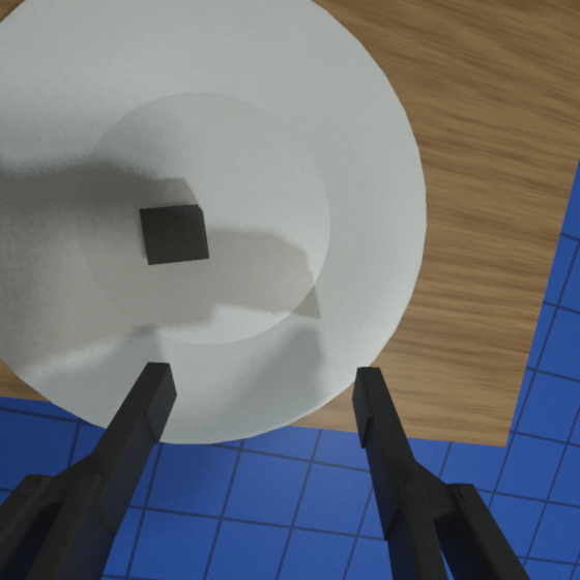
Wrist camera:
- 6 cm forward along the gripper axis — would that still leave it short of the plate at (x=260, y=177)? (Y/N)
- Y
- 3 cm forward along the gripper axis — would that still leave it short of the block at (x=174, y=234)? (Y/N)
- Y
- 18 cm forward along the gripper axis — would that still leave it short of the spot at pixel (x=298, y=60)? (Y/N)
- N
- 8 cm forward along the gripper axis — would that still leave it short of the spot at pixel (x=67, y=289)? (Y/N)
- N
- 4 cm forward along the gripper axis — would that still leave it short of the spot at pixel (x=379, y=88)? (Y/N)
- Y
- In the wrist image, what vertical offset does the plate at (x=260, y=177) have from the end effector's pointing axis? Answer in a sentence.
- According to the wrist camera, the plate at (x=260, y=177) sits relative to the claw's center line at 6.7 cm up.
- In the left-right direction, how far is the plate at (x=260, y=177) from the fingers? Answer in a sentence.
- Taken left-right from the claw, the plate at (x=260, y=177) is located 0.6 cm left.
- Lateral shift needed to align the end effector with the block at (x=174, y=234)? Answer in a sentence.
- With respect to the gripper tips, the lateral displacement of the block at (x=174, y=234) is 4.3 cm left.
